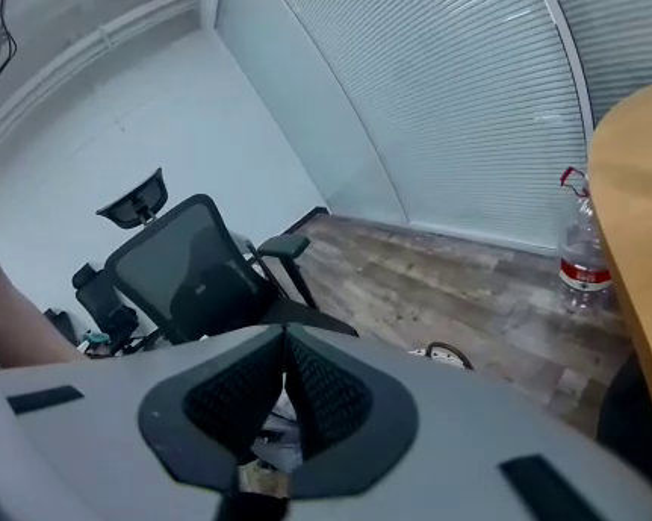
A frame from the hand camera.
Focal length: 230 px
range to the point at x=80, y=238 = 5.3 feet.
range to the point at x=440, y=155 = 3.4 feet.
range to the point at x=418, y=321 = 3.6 feet.
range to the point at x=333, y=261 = 6.1 feet.
